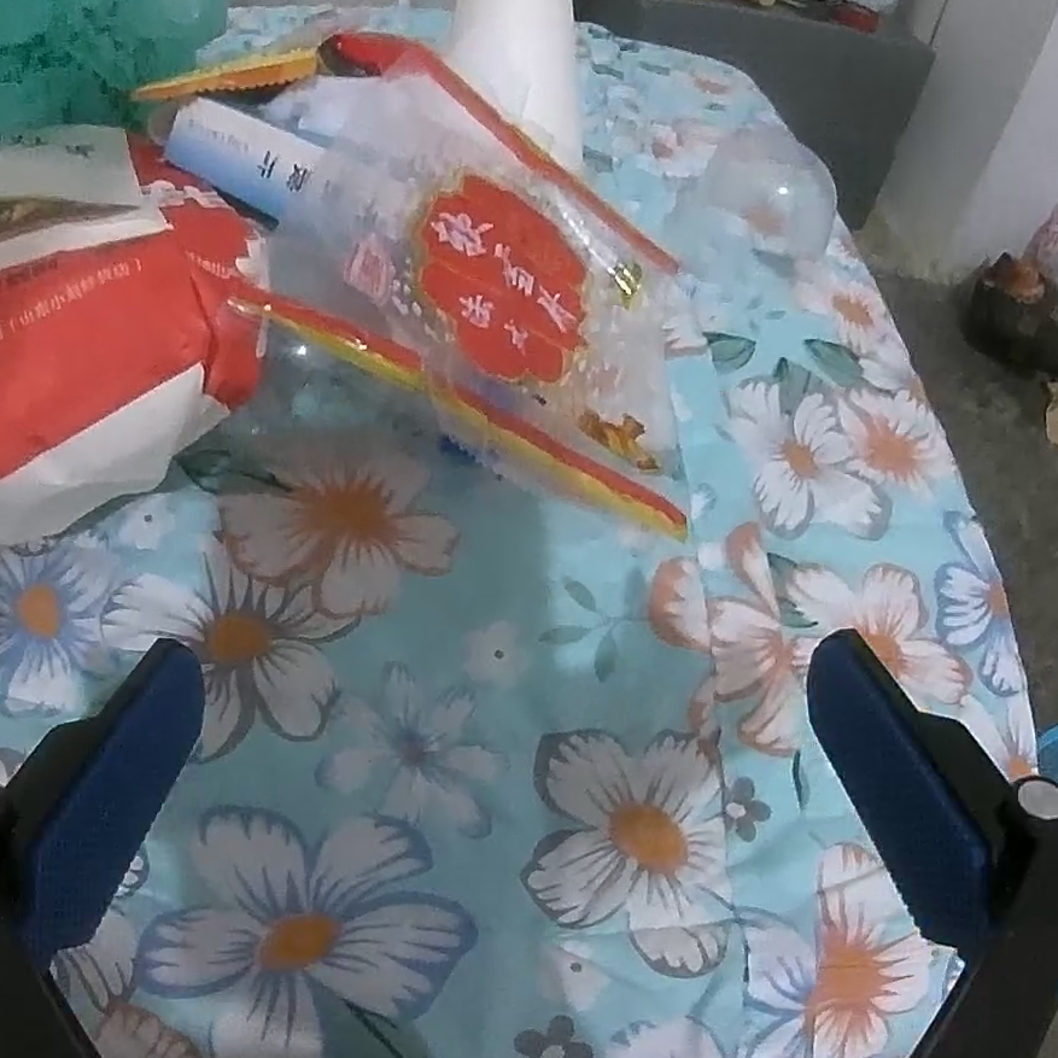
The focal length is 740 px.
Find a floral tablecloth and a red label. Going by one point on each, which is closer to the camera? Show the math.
Floral tablecloth: at (411, 730), depth ≈ 17.6 cm
Red label: at (508, 284), depth ≈ 21.0 cm
Depths: 17.6 < 21.0
Closer: floral tablecloth
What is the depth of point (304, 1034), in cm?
11.3
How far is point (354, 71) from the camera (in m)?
0.267
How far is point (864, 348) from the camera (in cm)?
30.5
